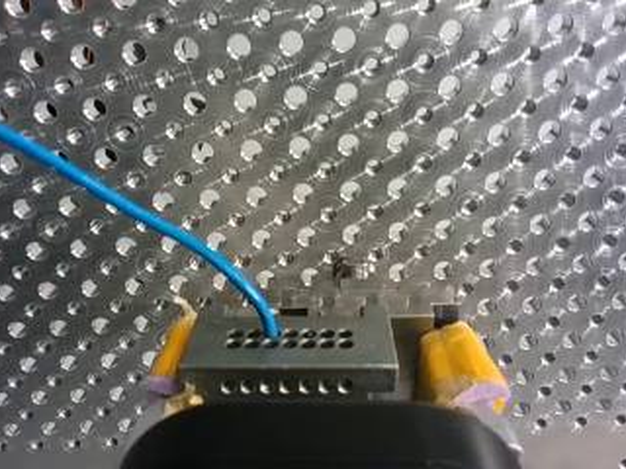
> Measure the straight-line distance from the surface at x=104, y=235 to the table @ x=533, y=147.
A: 12.0 cm
B: 18.6 cm
B
> What is the direct line distance between the surface at x=124, y=237 and the surface at x=4, y=428?
A: 26.8 cm
B: 13.3 cm
B
> Could you estimate how far the table @ x=533, y=147 is from the camera?
A: 38.4 cm
B: 61.4 cm
C: 24.0 cm
C
> Could you estimate how far the surface at x=429, y=223 is from the camera?
A: 83.7 cm
B: 46.2 cm
C: 25.5 cm
D: 14.1 cm
C
> Depth ordering question: the surface at x=4, y=428 in front of the surface at x=165, y=165 relative to the camera?
A: No
B: Yes
A
